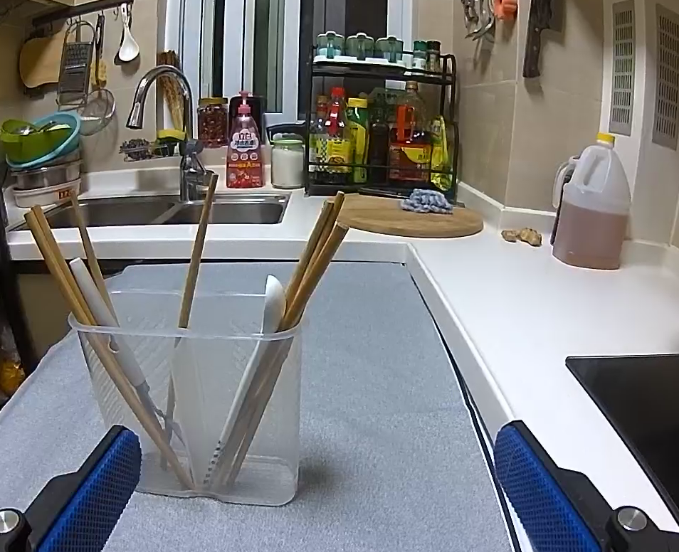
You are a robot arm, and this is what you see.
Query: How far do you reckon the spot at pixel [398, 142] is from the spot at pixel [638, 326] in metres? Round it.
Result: ~0.79 m
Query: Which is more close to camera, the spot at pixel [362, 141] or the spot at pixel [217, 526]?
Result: the spot at pixel [217, 526]
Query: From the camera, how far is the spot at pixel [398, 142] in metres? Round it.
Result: ~1.12 m
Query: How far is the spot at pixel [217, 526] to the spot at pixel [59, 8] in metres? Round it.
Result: ~1.54 m
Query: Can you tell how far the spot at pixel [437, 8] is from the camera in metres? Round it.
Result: ~1.13 m
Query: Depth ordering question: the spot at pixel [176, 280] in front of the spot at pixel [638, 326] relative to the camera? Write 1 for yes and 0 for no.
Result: 0
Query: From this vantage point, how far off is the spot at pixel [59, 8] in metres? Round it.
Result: ~1.01 m
